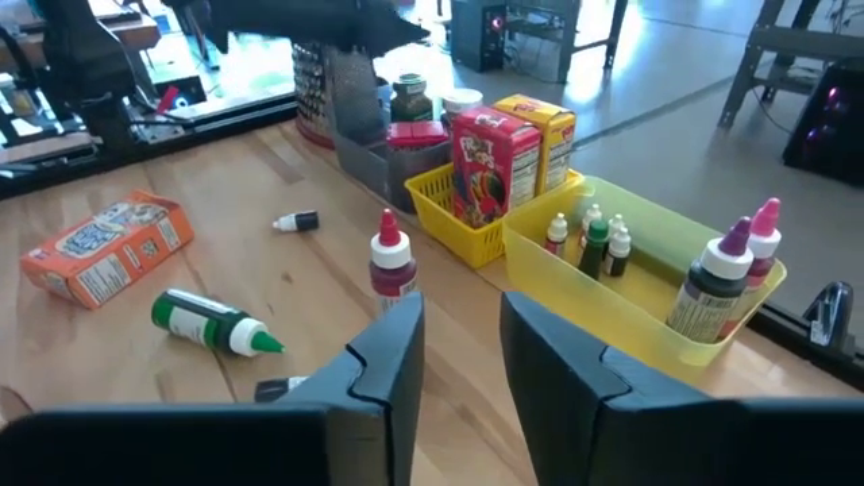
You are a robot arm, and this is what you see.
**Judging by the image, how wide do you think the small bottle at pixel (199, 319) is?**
3.3 cm.

